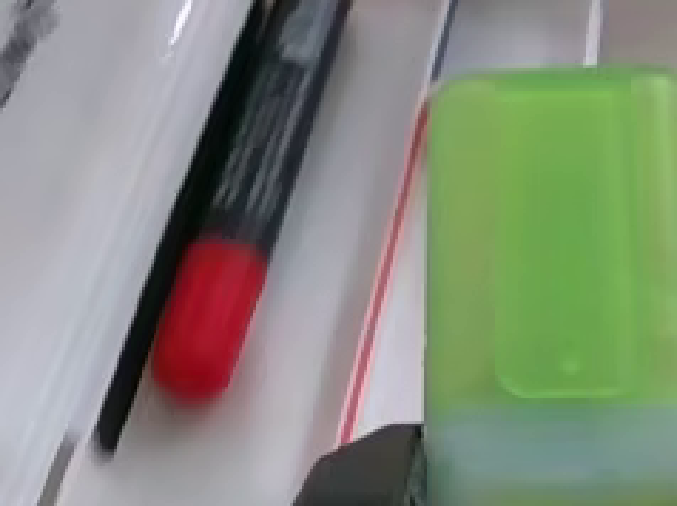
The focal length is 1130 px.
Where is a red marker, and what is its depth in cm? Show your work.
Position in the image: (220, 282)
Edge pixels: (223, 168), (291, 191)
Span in pixels = sqrt((291 - 223)^2 + (191 - 168)^2) = 72 px
Actual span ≈ 1.5 cm
Depth = focal length * actual span / span in pixels = 1130 * 1.5 / 72 = 23.5 cm
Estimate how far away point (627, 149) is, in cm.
9.9
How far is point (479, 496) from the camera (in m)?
0.09
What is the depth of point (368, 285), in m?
0.23
